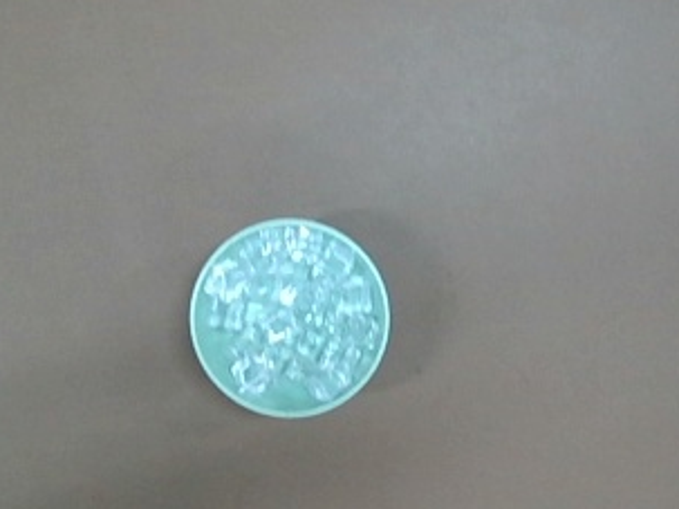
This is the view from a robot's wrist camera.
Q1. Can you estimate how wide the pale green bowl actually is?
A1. Around 137 millimetres.

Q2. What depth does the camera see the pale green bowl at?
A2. Around 611 millimetres.

